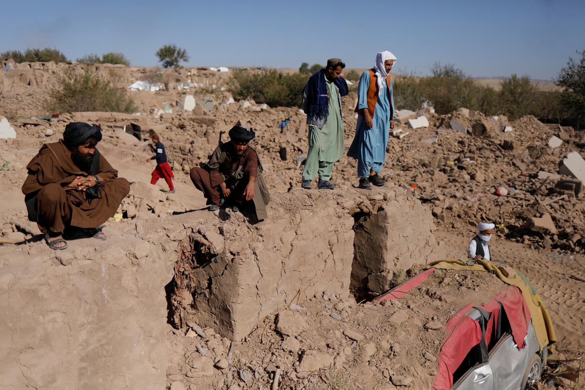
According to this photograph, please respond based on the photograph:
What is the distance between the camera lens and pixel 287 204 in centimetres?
396

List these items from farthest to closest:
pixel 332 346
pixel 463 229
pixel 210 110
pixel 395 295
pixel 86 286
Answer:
1. pixel 210 110
2. pixel 463 229
3. pixel 395 295
4. pixel 332 346
5. pixel 86 286

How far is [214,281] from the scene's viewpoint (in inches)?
133

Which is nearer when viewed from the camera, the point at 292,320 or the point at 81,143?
the point at 81,143

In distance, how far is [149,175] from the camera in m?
10.7

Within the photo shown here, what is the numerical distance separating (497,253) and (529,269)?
80cm

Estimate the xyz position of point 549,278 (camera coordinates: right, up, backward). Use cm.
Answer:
(423, -138, -704)

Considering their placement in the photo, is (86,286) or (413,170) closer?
(86,286)

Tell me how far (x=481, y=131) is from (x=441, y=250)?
10.0 meters

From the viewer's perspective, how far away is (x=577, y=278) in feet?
23.1

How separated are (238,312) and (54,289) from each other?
1356 mm

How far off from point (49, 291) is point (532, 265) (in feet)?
24.9

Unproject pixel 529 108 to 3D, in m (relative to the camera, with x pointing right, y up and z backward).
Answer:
(13.72, 5.00, -24.70)

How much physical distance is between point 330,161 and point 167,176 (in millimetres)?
5151

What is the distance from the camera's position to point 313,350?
3.19 meters

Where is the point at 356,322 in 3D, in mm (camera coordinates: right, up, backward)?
(544, -1081, -3615)

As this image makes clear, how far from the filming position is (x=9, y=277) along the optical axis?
230 centimetres

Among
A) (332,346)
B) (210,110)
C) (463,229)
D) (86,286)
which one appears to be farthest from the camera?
(210,110)

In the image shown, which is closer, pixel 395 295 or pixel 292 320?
pixel 292 320

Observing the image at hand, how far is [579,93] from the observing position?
70.7 feet

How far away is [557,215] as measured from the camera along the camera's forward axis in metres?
8.95

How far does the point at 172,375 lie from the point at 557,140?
1620cm

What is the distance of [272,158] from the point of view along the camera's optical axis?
42.5ft
